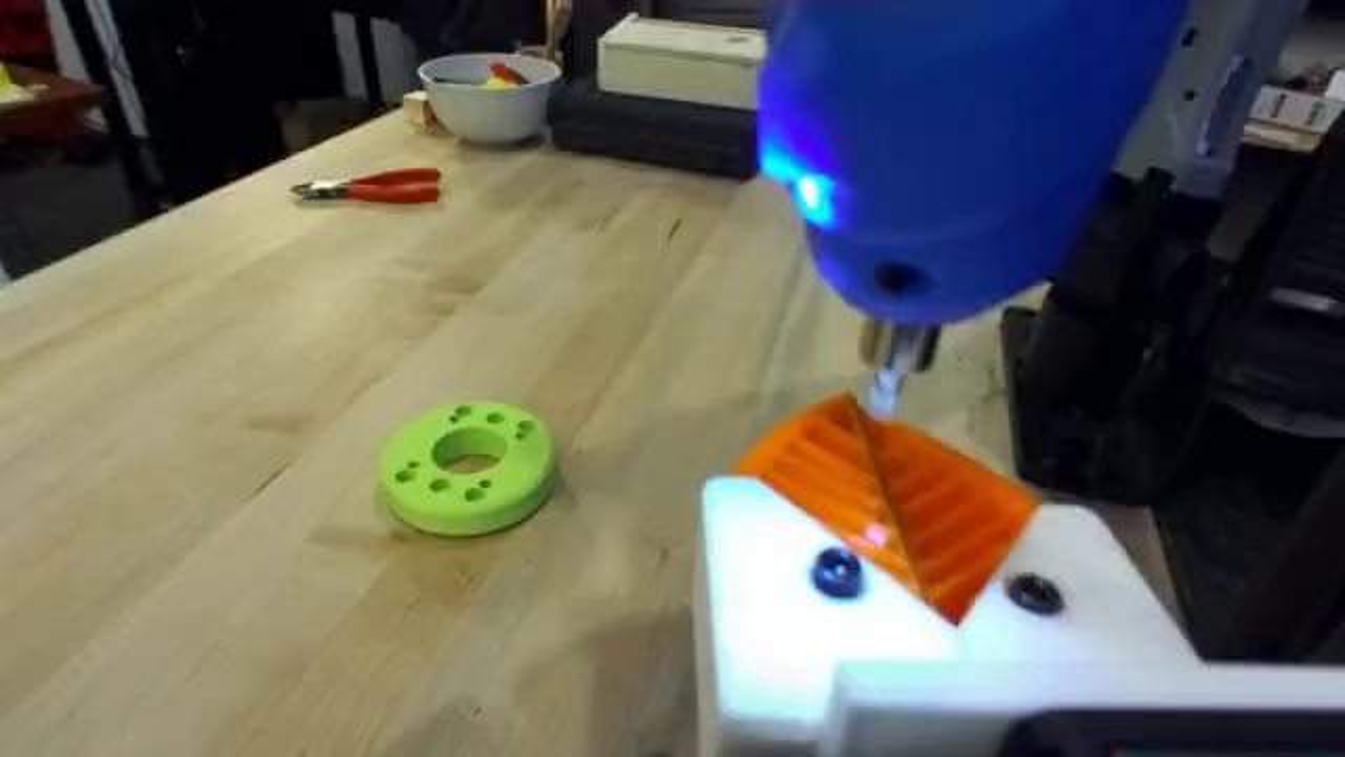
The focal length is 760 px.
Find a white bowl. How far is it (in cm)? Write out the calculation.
Position in the image: (492, 116)
Edges: (429, 97), (547, 97)
Size in the image = 547 - 429 = 118 px
Physical size ≈ 12.2 cm
Distance from the camera = focal length * physical size / size in the image = 760 * 12.2 / 118 = 78.6 cm
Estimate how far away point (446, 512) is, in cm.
36.3
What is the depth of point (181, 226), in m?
0.648
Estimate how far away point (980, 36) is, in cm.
7.3
